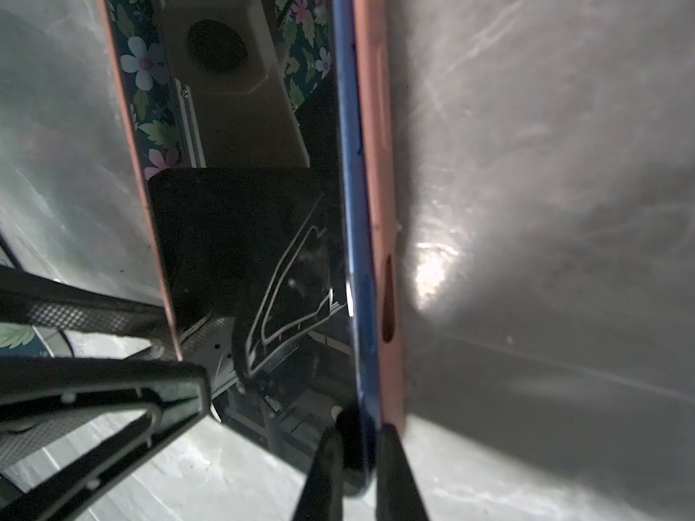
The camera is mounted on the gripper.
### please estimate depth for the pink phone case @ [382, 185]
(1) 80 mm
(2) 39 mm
(1)

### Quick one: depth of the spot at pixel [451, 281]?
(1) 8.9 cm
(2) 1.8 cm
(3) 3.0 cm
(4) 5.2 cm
(1)

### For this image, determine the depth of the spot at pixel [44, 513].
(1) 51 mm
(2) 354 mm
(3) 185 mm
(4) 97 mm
(4)

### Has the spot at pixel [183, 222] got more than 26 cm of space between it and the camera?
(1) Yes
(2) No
(2)

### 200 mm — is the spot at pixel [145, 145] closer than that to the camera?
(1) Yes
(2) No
(1)

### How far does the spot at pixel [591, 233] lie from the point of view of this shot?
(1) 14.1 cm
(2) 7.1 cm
(2)

